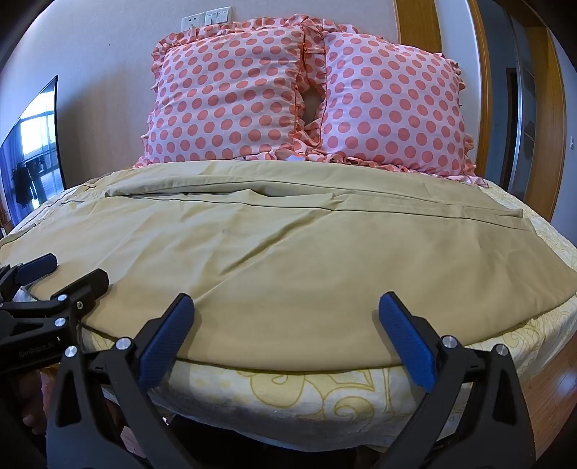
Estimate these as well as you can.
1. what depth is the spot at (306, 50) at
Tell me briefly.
42.2 cm.
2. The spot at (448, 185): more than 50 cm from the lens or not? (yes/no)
No.
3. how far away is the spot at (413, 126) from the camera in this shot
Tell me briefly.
Its depth is about 38.3 cm.
